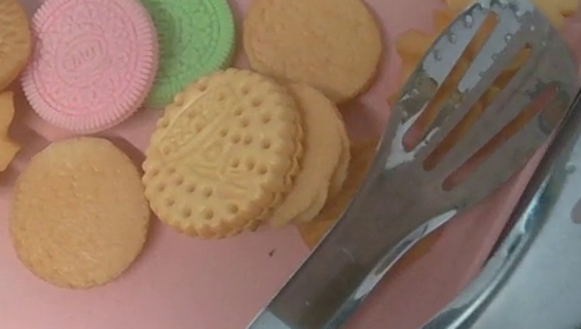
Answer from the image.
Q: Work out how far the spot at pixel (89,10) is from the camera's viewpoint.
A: approximately 0.173m
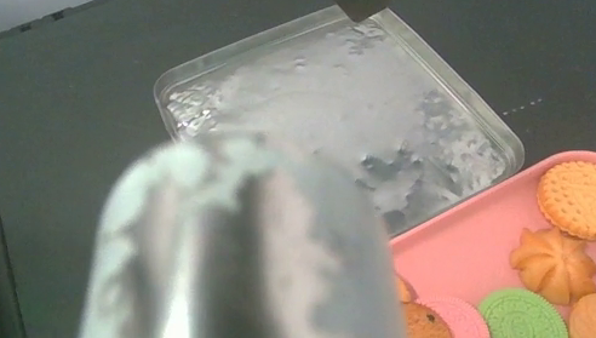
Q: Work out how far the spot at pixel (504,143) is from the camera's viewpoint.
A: approximately 0.330m
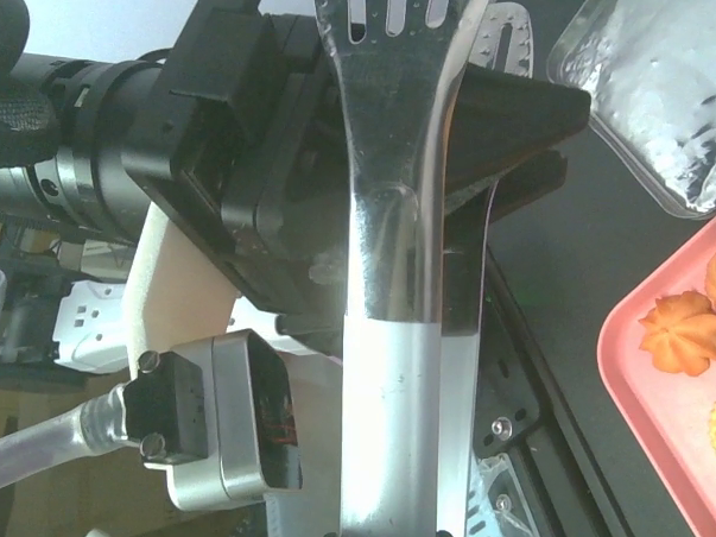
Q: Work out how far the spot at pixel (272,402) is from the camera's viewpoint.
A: approximately 0.138m
